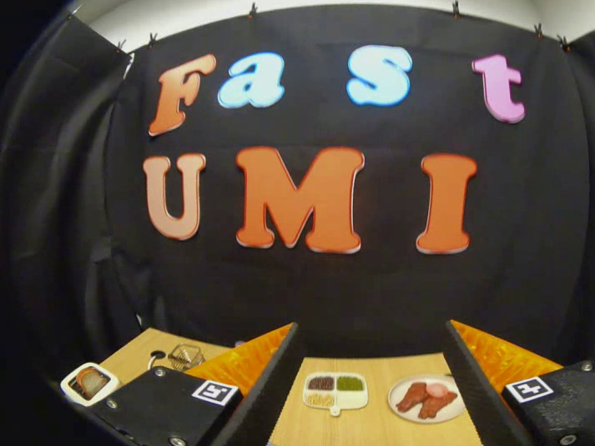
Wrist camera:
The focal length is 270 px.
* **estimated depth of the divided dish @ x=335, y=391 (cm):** 52
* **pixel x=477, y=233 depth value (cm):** 60
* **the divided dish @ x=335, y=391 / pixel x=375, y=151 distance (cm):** 68
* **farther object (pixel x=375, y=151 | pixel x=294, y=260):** pixel x=294, y=260
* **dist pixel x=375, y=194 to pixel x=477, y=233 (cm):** 30
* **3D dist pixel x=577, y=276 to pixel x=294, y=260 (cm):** 92
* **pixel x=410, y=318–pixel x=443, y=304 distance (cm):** 10
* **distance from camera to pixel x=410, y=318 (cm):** 67
